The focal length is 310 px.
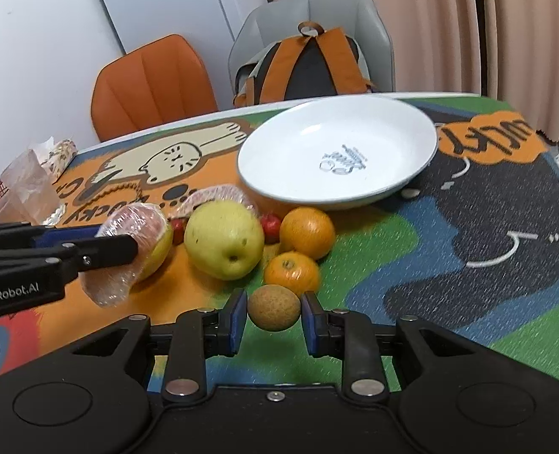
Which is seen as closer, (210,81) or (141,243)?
(141,243)

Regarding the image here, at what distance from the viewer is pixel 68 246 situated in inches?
5.34

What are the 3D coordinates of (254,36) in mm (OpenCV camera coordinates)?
(-73, -553, 794)

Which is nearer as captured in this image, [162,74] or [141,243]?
[141,243]

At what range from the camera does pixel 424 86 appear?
135.0 centimetres

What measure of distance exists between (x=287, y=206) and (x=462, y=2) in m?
1.45

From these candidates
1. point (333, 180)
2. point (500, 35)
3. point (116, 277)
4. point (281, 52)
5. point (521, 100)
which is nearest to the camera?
point (116, 277)

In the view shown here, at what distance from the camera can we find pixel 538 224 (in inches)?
8.16

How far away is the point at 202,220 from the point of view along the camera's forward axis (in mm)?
235

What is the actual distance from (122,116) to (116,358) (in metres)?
1.21

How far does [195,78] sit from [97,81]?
416 millimetres

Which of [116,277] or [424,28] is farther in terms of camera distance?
[424,28]

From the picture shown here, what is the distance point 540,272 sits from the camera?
179 millimetres

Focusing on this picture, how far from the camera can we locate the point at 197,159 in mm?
442

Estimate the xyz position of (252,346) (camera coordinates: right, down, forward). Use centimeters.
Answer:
(-1.9, 8.4, 21.2)

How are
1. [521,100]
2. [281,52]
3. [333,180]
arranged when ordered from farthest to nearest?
[521,100] > [281,52] > [333,180]

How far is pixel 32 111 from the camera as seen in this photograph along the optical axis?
0.75 meters

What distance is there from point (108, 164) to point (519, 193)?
657 mm

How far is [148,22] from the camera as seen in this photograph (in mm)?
964

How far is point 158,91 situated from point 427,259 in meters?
1.13

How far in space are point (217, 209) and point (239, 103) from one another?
0.63 meters

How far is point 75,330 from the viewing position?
26.0 centimetres

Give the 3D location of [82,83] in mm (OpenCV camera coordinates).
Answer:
(-742, -537, 931)
